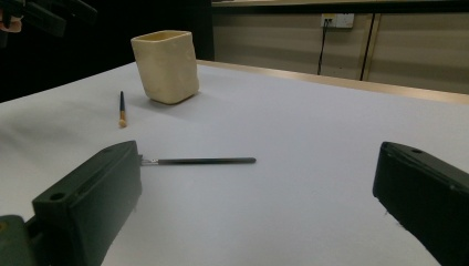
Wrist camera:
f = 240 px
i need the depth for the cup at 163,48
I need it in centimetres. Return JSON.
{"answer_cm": 36.9}
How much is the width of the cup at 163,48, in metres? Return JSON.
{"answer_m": 0.099}
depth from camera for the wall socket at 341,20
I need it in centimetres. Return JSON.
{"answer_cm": 129.8}
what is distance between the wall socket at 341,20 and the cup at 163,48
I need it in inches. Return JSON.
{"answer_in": 49.5}
